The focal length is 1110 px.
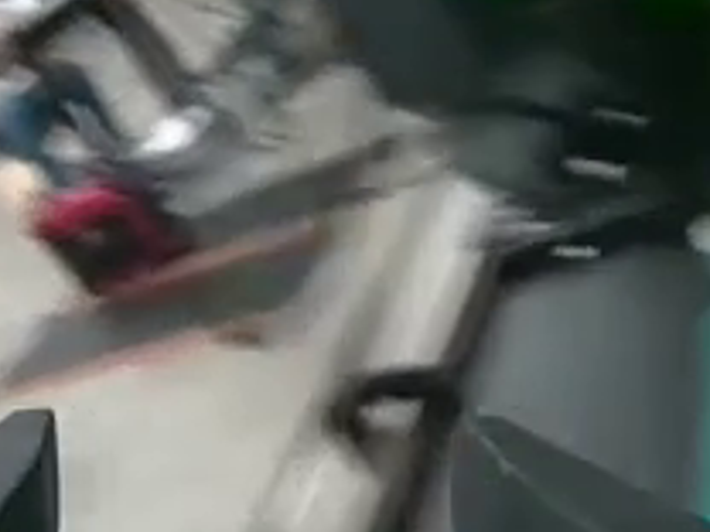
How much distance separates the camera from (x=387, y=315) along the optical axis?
2.81 m

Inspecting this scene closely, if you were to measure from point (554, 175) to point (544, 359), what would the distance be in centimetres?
32.3

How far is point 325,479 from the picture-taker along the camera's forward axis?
7.694 feet

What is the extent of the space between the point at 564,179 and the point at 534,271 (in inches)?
15.79

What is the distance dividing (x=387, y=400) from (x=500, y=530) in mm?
599

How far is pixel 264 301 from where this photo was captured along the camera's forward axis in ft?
10.76

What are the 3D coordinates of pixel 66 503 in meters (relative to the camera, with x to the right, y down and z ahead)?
(-0.776, 0.638, 2.881)

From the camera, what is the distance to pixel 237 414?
2.79 metres

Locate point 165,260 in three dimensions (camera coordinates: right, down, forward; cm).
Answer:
(-70.1, -1.9, 399.9)

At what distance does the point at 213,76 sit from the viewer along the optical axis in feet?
15.92

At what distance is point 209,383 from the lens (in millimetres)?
3033

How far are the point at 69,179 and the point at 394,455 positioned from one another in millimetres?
3874

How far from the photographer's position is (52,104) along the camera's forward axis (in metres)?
4.60

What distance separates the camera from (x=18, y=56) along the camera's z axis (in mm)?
4429

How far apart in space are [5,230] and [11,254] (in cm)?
22.0

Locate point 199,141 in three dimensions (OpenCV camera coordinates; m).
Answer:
(-0.686, -0.541, 4.766)

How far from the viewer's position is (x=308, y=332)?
297.3 cm
